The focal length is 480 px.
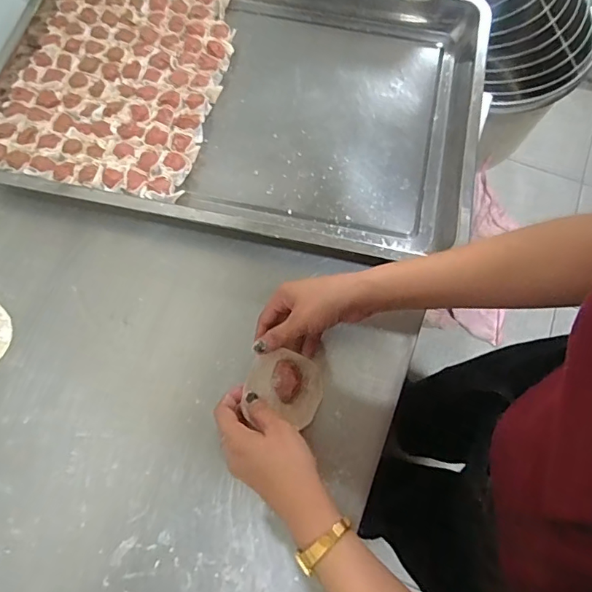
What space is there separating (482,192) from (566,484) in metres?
1.293

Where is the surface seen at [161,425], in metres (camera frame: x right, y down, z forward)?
(-0.134, 0.126, 0.511)

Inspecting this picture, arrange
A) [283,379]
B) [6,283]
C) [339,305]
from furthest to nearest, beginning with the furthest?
[6,283]
[283,379]
[339,305]

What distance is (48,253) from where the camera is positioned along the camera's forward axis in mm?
562

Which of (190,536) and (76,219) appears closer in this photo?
(190,536)

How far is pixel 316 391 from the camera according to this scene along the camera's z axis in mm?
502

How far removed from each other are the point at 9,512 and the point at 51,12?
59.2cm

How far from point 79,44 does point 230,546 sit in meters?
0.602

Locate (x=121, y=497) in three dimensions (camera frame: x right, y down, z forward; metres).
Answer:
(-0.165, 0.187, 0.493)

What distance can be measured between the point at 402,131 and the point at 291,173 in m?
0.151

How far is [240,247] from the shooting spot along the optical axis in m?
0.559

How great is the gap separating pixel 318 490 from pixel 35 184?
424 mm

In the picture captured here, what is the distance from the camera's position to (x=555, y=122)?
1378 mm

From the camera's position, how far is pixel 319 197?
0.561 m

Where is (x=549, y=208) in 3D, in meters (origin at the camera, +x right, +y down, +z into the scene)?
(0.747, -0.264, 1.373)

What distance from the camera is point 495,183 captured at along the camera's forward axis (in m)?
1.371

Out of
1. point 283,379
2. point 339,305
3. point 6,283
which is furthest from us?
point 6,283

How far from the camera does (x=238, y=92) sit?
1.991ft

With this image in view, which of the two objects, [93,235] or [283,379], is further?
[93,235]

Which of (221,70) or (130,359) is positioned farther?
(221,70)

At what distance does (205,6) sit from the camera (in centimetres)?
60.2

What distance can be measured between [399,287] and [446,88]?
337mm

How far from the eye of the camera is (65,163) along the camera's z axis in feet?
1.802
